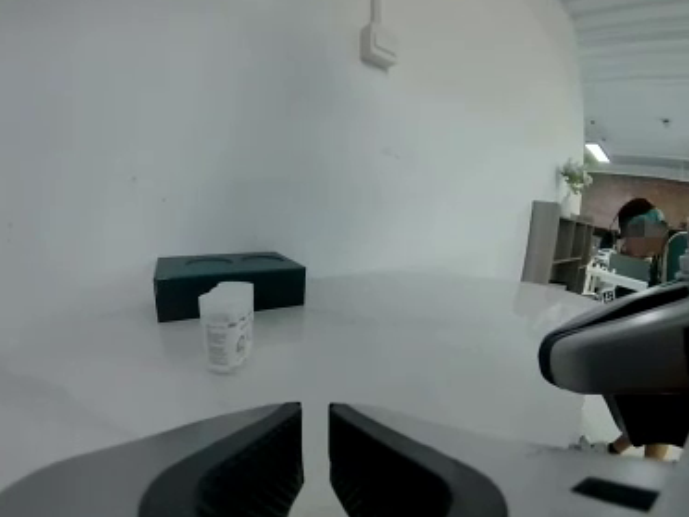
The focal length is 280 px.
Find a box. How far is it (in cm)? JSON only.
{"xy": [182, 277], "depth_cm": 37.6}
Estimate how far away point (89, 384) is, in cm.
22.8
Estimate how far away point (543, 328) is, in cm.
41.3
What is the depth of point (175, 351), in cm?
31.0
